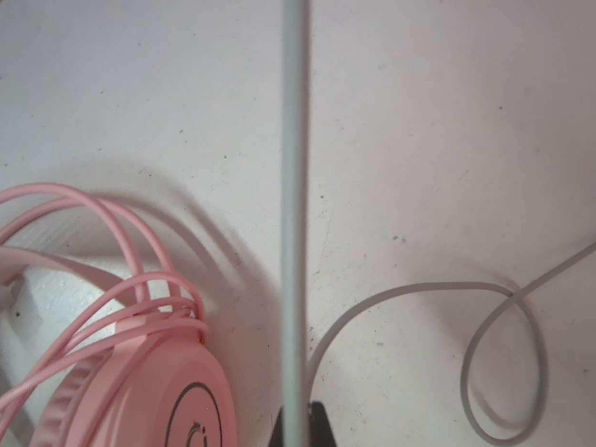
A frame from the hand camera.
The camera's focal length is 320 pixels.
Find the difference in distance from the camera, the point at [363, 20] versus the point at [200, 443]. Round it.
0.09 metres

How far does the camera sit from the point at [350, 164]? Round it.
0.22 metres

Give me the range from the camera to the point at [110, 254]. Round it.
0.22 metres

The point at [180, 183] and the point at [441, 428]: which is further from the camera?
the point at [180, 183]

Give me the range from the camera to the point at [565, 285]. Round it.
0.20 metres

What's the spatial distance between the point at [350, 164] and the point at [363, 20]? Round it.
0.10 metres

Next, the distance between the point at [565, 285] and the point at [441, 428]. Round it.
0.11 metres

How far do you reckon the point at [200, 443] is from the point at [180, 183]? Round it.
0.15 metres

